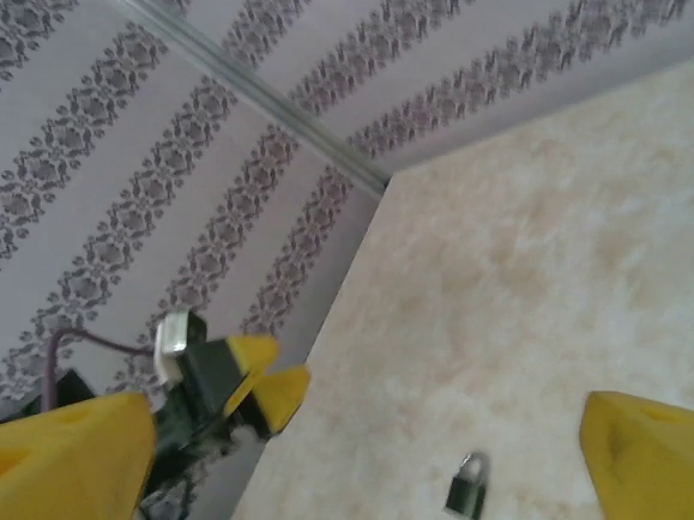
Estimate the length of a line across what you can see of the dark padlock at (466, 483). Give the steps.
Physical size ~ 2.7 cm
Opposite edges: (454, 480), (485, 488)
Size in pixels = sqrt((485 - 454)**2 + (488 - 480)**2) = 32 px
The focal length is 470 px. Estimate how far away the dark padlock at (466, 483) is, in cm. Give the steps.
Distance from the camera = focal length * physical size / size in pixels = 470 * 2.7 / 32 = 39.7 cm
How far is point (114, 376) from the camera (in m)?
0.692
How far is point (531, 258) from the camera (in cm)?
48.5
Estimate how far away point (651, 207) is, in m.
0.401
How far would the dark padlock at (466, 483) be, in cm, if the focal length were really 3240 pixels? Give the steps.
Distance from the camera = focal length * physical size / size in pixels = 3240 * 2.7 / 32 = 273.4 cm
